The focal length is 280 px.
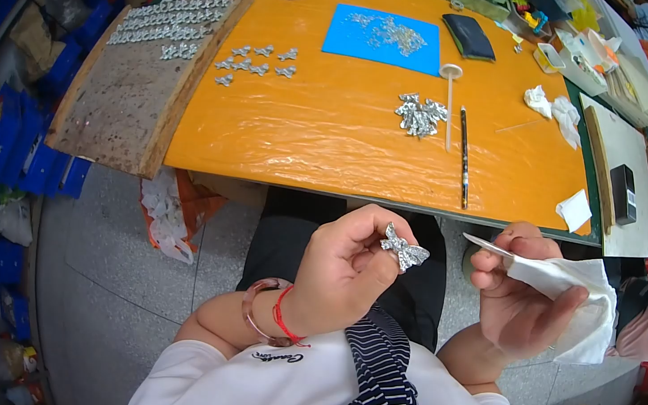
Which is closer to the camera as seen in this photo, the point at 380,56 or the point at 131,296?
the point at 380,56

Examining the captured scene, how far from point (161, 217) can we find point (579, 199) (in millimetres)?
1015

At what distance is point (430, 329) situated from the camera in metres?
0.476

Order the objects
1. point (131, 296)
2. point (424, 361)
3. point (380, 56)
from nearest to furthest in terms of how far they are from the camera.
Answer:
point (424, 361)
point (380, 56)
point (131, 296)

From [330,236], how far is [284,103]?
27.9cm

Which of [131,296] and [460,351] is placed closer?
[460,351]

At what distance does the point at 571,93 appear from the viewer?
41.4 centimetres

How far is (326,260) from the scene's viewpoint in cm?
16.5

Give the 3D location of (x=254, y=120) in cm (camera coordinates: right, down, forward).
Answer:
(-10.2, -11.8, 37.8)

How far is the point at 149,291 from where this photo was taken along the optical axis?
104.7 cm

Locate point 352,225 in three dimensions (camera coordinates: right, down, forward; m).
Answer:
(0.017, 0.014, 0.164)

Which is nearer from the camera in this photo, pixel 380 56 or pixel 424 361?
pixel 424 361

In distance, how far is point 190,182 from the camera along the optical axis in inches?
29.74

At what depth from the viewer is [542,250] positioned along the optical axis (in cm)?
11.3

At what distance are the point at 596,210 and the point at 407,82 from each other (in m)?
0.478

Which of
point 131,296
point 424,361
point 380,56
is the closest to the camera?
point 424,361

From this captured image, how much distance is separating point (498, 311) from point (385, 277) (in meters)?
0.104

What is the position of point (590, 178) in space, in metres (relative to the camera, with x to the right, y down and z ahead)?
(0.550, -0.054, 0.366)

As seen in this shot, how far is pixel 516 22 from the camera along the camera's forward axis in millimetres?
416

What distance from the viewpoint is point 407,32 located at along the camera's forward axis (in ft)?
1.349

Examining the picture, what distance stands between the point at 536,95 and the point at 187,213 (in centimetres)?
88.6

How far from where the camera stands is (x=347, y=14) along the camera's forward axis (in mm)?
418

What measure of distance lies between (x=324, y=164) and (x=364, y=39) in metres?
0.237
